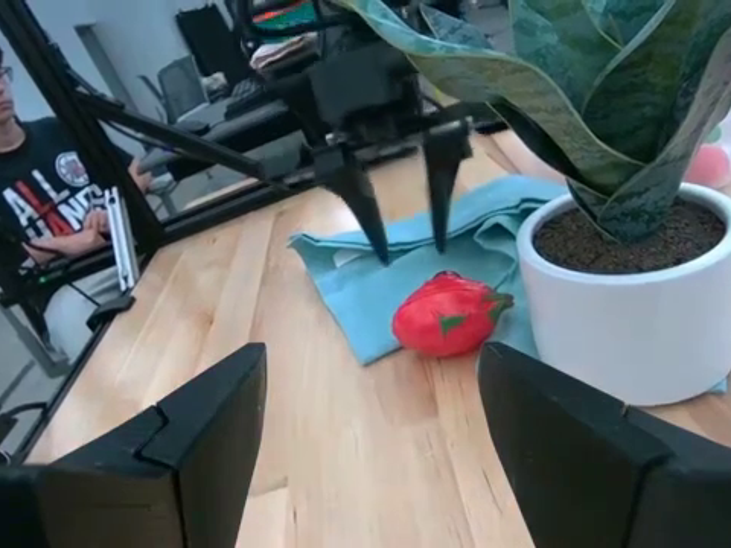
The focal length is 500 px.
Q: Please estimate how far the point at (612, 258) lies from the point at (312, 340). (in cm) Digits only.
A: 23.1
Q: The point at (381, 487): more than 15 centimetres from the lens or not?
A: Yes.
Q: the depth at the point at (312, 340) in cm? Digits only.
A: 39.3
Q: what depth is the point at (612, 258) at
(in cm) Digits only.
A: 23.3
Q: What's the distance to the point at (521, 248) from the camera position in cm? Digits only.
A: 26.0
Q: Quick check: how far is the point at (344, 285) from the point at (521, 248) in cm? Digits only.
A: 20.1
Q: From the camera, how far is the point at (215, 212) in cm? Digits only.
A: 72.3
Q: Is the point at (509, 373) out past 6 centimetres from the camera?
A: Yes.
